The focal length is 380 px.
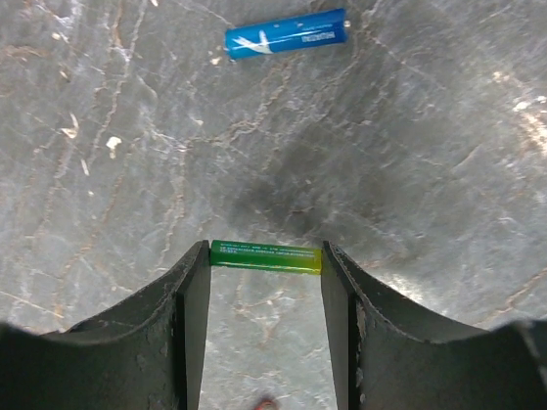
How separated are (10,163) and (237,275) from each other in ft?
0.451

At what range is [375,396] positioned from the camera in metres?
0.076

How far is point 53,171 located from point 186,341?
140mm

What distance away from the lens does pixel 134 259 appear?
0.193 meters

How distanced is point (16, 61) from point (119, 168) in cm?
7.1

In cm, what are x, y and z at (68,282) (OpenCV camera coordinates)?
(-11.7, 4.4, 21.6)

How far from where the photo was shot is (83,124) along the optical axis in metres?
0.177

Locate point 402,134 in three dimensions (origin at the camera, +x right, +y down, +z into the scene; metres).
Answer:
(0.045, -0.024, 0.133)

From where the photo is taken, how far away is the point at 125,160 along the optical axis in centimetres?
17.5

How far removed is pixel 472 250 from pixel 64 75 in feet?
0.609

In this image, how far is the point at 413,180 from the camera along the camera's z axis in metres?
0.136

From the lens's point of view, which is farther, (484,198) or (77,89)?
(77,89)

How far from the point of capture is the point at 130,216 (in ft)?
0.606

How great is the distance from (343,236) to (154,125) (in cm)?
9.3

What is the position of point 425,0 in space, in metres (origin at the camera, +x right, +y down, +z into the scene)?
(0.047, -0.063, 0.118)

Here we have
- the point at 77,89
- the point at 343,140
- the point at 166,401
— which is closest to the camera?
the point at 166,401

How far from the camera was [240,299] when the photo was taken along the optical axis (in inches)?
7.04

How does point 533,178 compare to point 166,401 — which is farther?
point 533,178

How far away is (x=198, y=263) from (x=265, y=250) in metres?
0.033

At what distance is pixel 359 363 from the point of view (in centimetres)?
8.8

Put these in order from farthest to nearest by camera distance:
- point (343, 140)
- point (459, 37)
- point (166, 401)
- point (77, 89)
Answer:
point (77, 89) > point (343, 140) > point (459, 37) > point (166, 401)

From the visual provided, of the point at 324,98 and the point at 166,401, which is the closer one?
the point at 166,401

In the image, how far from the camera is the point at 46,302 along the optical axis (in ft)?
0.751
